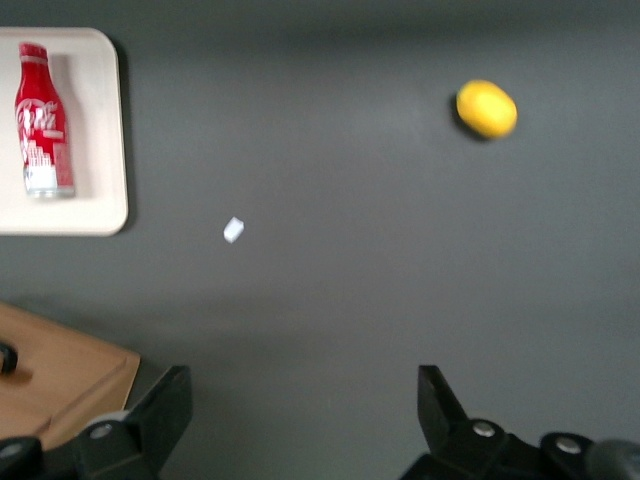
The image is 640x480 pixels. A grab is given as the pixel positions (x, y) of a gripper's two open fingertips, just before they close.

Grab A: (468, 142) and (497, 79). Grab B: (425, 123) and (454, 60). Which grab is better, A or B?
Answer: A

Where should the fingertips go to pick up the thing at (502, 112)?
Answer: [[464, 140], [503, 81]]

